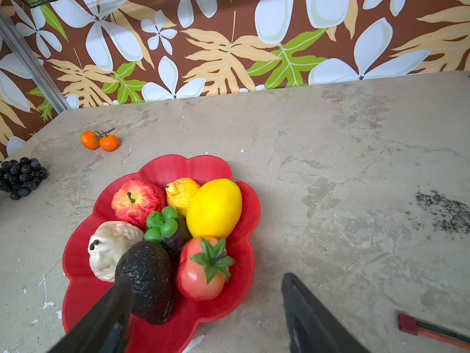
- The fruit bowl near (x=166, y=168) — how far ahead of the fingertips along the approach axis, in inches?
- 10.0 in.
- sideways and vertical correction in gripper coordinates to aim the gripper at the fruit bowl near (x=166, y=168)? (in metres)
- Left 0.062 m, down 0.068 m.
